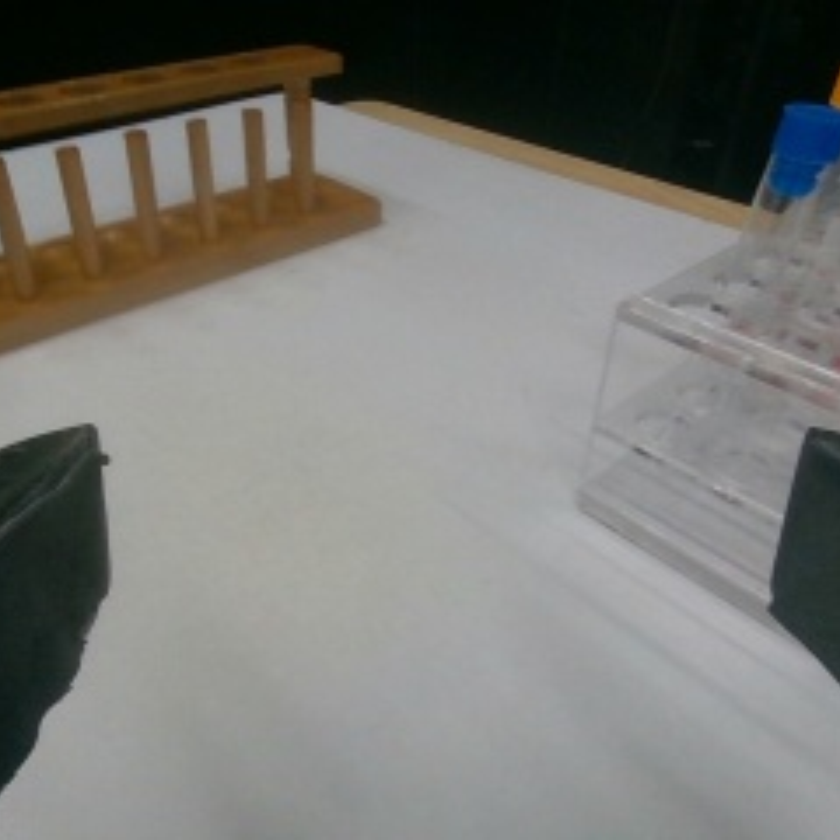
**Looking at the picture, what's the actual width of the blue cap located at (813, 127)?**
Roughly 1.5 centimetres

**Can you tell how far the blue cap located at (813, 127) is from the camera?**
Roughly 18.4 centimetres

